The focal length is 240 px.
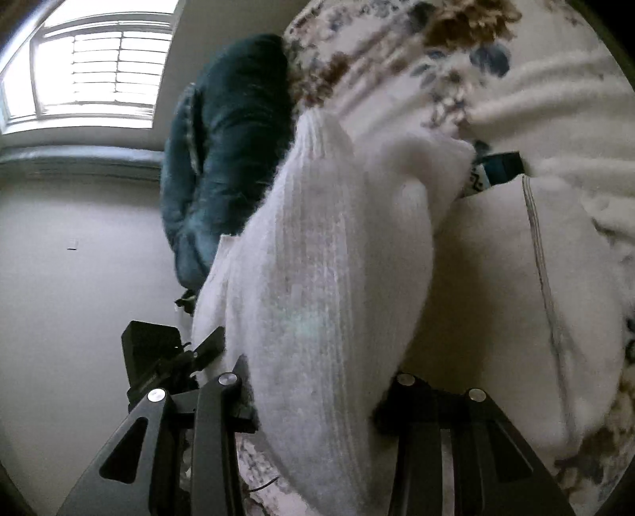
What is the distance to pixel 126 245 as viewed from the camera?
1.380 meters

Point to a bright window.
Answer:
(99,68)

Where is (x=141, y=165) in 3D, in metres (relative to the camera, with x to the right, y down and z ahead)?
(-1.149, -0.675, 1.212)

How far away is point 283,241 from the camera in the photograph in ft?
0.237

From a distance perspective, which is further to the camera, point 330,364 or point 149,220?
point 149,220

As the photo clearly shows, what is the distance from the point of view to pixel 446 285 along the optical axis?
14.0 centimetres

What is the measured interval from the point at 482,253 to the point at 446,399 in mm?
93

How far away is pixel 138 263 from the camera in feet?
4.710

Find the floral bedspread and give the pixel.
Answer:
[397,60]

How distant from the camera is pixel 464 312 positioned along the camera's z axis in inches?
5.07

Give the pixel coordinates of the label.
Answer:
(496, 171)

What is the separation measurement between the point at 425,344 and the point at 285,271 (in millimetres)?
124

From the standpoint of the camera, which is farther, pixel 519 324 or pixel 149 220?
pixel 149 220

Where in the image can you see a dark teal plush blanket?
(226,159)

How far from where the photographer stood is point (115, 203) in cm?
132.5

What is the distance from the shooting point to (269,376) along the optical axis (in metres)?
0.067

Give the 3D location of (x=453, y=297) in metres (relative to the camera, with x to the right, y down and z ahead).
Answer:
(0.087, 0.019, 0.136)

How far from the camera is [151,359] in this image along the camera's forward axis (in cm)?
23.0

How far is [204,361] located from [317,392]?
6.61 inches

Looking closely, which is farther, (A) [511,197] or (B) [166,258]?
(B) [166,258]

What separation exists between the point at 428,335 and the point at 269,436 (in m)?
0.123
